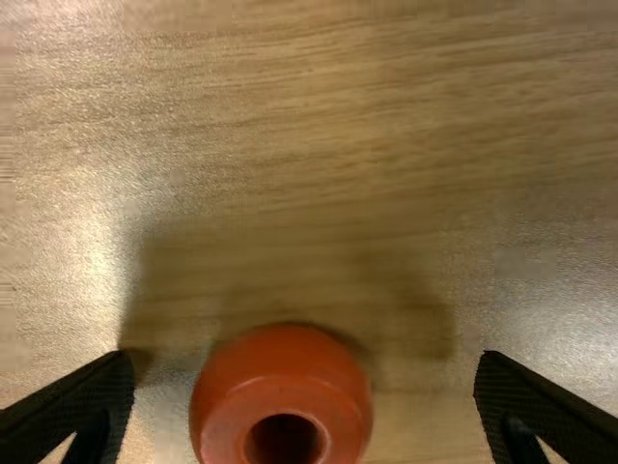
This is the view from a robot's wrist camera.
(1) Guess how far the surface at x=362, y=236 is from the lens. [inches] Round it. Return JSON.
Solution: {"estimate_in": 4}
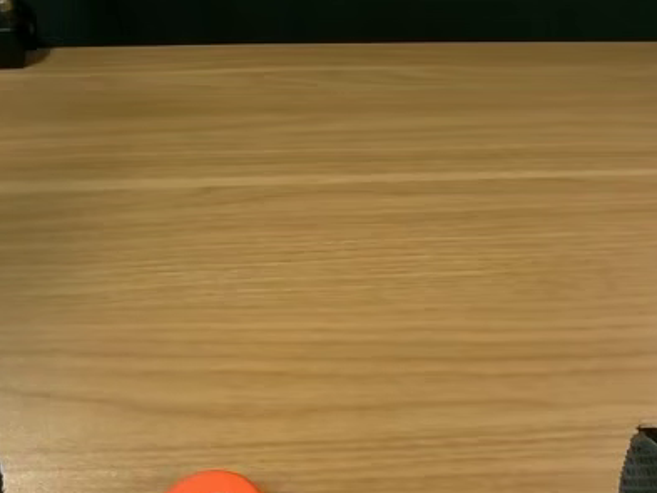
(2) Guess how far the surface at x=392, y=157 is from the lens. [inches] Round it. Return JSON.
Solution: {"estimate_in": 17}
